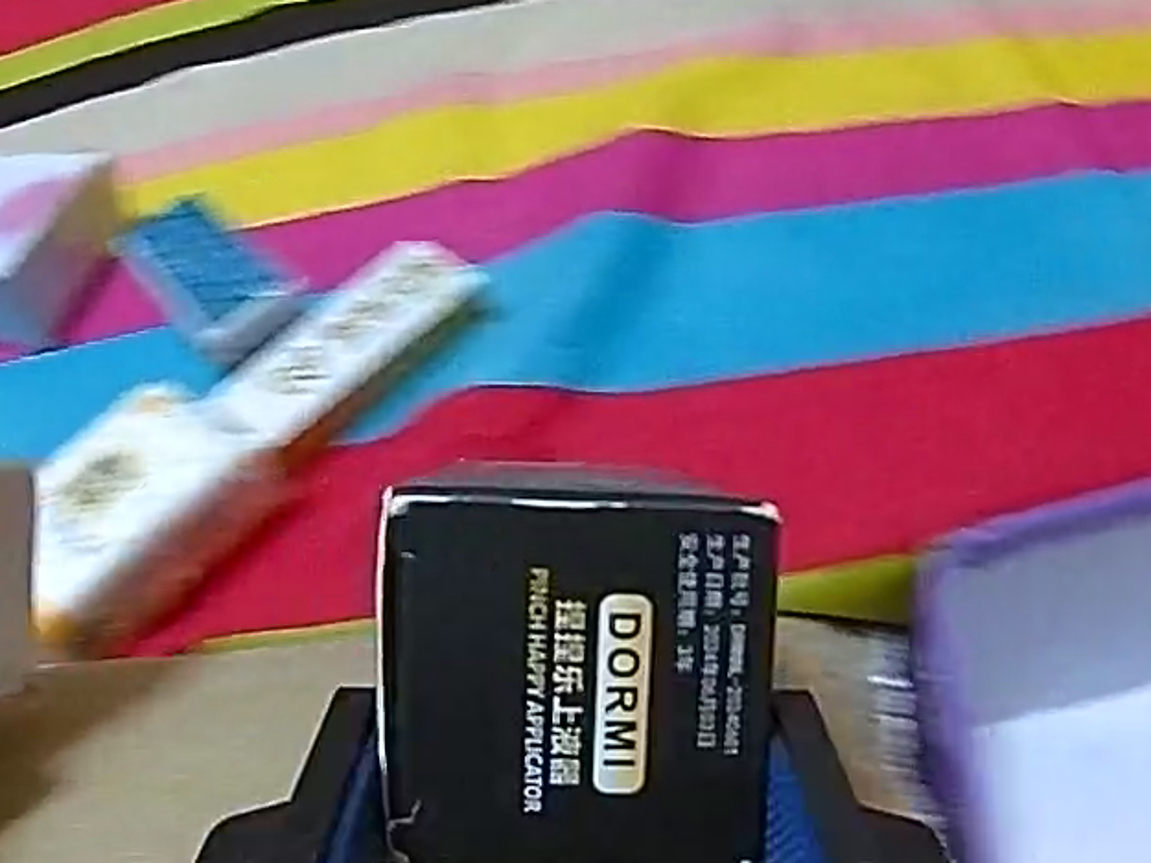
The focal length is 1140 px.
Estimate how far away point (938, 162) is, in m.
0.345
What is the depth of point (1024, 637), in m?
0.284
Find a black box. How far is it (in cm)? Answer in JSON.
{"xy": [569, 626], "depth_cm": 10.8}
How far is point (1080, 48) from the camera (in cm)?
38.1
